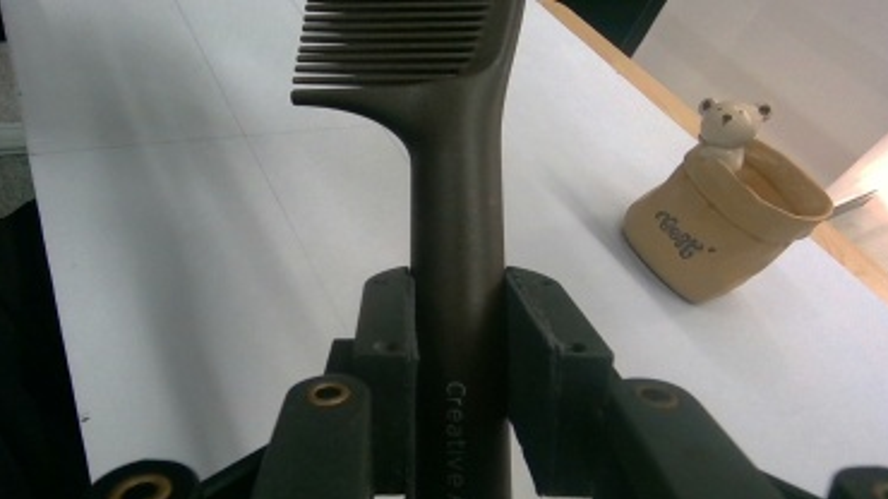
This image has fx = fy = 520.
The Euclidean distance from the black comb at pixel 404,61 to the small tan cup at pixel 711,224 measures 25.5 centimetres.
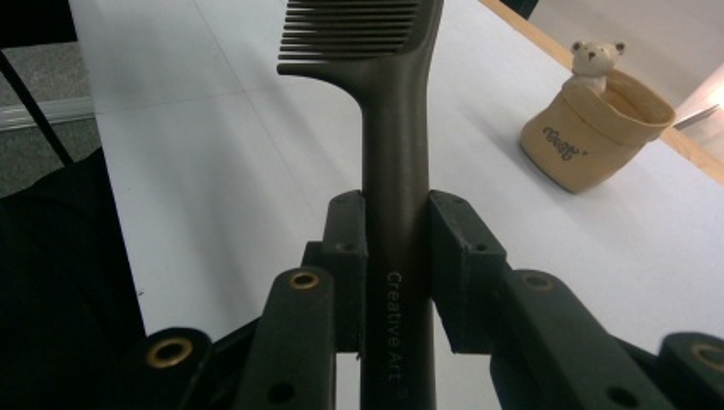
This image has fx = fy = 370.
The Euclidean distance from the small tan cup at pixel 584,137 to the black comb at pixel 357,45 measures 25.1 centimetres.
